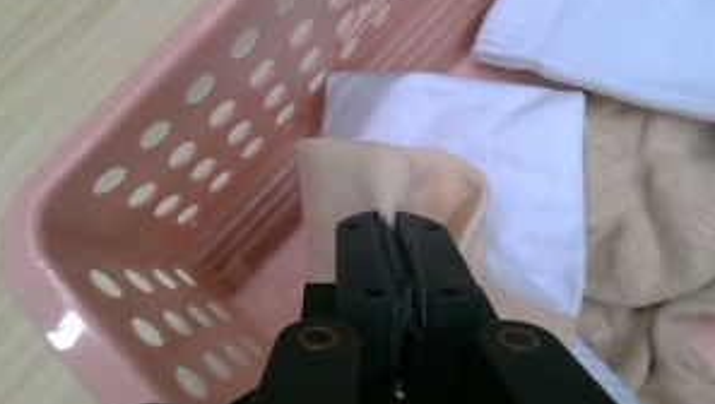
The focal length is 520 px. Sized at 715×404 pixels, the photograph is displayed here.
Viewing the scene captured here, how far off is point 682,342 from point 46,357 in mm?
215

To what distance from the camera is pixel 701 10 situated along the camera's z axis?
17.5 cm

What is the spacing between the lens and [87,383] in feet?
0.330

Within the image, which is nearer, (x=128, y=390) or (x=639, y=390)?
(x=128, y=390)

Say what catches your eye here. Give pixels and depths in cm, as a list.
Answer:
- basket (145,217): 14.5 cm
- white sock (506,159): 16.3 cm

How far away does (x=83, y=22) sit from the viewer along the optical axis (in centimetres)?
20.5

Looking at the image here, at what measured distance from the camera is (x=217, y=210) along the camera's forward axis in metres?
0.179

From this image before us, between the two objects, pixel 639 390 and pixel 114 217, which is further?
pixel 639 390

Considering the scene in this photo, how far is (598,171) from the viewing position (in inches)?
6.60

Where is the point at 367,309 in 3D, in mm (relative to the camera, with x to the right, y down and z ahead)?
(1, 17, 81)

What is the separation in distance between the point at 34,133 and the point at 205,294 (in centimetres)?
10.0

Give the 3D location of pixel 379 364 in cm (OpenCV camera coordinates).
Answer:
(0.3, 2.6, 8.1)

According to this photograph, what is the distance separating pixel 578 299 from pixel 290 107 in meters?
0.105

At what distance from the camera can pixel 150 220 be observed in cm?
14.8

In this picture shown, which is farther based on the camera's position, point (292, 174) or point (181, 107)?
point (292, 174)

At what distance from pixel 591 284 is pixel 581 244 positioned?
19mm

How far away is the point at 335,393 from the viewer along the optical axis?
6.1 cm

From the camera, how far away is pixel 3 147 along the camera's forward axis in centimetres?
19.8
